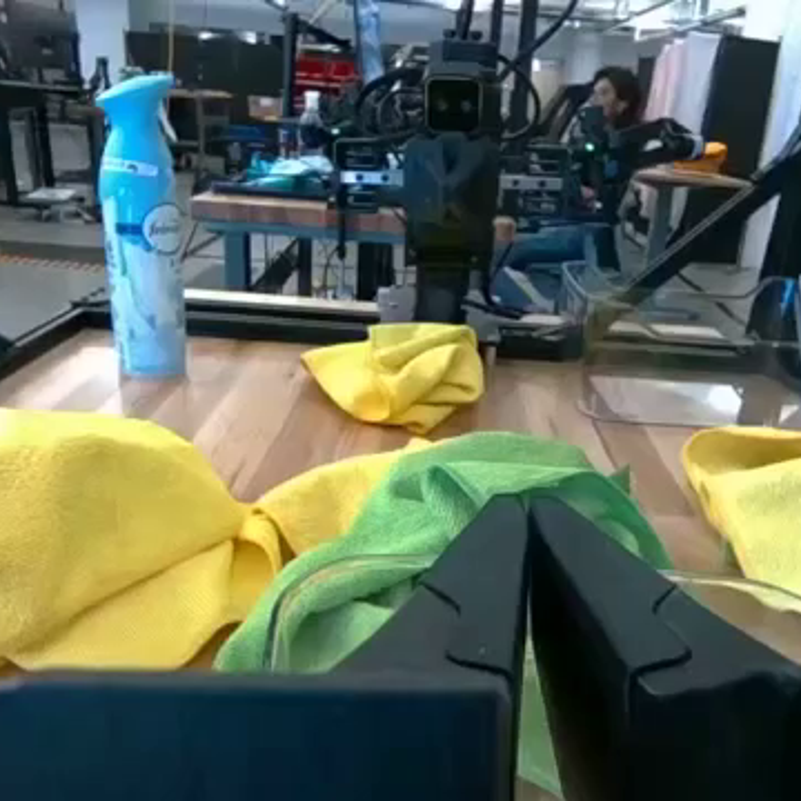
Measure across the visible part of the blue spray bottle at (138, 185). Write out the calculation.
Real size ≈ 24.1 cm
Edge pixels: (131, 78), (151, 377)
Size in pixels = √((151 − 131)² + (377 − 78)²) = 300 px
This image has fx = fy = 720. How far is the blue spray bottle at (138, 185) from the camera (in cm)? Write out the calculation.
Distance from the camera = focal length × real size / size in pixels = 720 × 24.1 / 300 = 57.8 cm
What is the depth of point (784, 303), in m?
0.735
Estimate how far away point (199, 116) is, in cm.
402.4
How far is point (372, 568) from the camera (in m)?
0.334
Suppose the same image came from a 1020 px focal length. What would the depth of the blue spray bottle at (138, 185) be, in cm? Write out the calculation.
Distance from the camera = focal length × real size / size in pixels = 1020 × 24.1 / 300 = 81.9 cm
